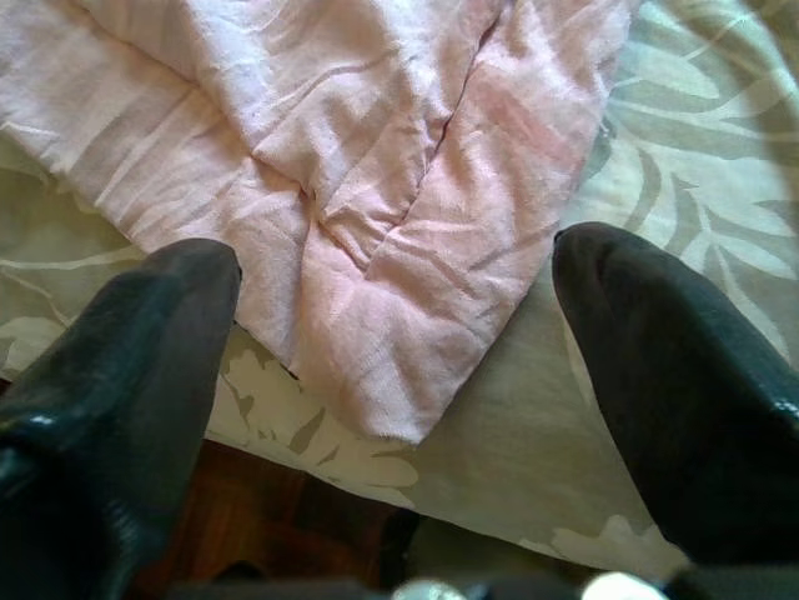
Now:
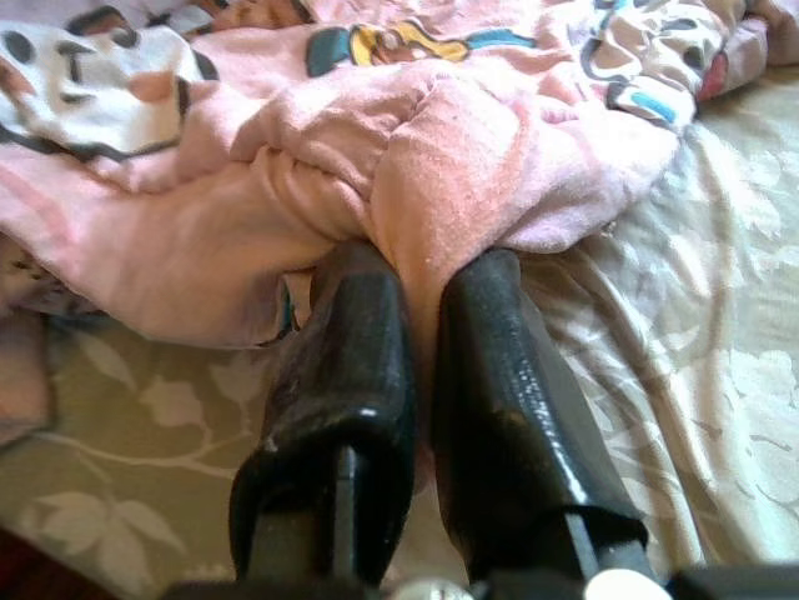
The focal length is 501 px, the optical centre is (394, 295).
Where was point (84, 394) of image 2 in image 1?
out of view
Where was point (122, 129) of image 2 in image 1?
out of view
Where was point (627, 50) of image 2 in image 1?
out of view
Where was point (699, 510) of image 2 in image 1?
out of view
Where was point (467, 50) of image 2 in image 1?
out of view
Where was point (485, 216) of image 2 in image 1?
moved
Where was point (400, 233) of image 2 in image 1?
moved
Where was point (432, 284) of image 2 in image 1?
moved
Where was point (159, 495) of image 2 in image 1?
hidden
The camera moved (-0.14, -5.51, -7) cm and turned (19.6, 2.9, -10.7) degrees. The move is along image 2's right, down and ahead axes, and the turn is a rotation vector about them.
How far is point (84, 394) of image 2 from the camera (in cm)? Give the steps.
Match in image 1: out of view, so can't triangulate
Depth by eye ~ 26.5 cm
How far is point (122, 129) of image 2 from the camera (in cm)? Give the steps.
Match in image 1: out of view, so can't triangulate
Depth by eye ~ 28.2 cm
